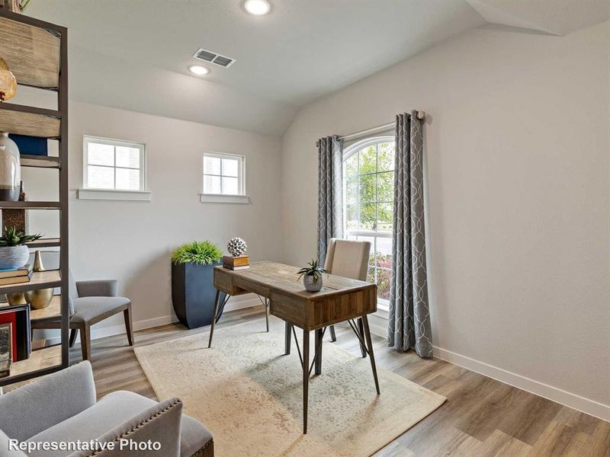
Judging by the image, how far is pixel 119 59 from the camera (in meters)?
2.97

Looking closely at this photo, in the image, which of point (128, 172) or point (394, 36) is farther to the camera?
point (128, 172)

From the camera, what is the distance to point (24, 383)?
1.95m

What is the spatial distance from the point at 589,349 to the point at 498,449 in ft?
3.09

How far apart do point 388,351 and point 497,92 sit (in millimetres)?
2337

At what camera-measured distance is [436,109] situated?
277cm

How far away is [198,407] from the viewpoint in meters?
2.06

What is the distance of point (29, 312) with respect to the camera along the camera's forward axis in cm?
129

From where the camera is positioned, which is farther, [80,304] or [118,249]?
[118,249]

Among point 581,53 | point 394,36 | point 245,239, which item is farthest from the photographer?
point 245,239

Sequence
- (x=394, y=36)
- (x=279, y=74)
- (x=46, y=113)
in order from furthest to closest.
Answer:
(x=279, y=74)
(x=394, y=36)
(x=46, y=113)

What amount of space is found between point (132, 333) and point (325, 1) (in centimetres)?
327

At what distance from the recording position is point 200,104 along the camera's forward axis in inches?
146

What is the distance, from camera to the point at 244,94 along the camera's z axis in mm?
3803

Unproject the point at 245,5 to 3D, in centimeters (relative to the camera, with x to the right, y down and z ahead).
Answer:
(-42, -156, 221)

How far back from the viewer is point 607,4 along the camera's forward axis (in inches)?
70.9

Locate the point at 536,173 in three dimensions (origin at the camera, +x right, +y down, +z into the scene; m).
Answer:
(1.62, -0.39, 2.22)

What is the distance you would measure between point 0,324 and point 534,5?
10.4 feet

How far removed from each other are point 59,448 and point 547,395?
9.07ft

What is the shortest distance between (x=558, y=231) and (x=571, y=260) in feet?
0.68

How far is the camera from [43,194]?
117 inches

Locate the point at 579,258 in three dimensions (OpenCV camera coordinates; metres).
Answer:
(1.78, 0.20, 2.05)

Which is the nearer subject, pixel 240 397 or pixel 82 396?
pixel 82 396
